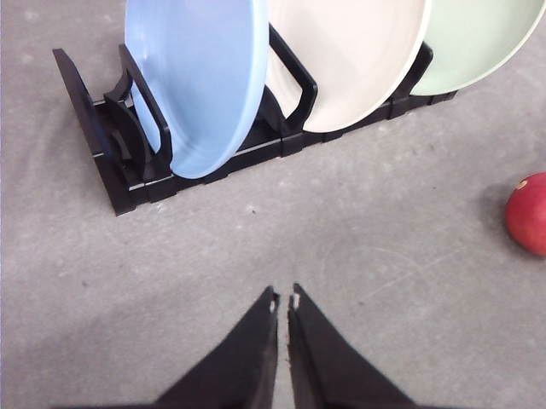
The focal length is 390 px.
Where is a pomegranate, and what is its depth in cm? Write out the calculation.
Location: (529, 215)
Edge pixels: (525, 178), (525, 249)
Size in the image = 249 - 178 = 71 px
Real size ~ 6.6 cm
Depth = focal length * real size / size in the image = 390 * 6.6 / 71 = 36.3 cm
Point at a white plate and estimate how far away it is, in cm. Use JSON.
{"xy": [350, 52], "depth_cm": 35.9}
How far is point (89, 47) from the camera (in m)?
0.428
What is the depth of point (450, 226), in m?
0.378
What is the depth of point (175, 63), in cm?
35.1
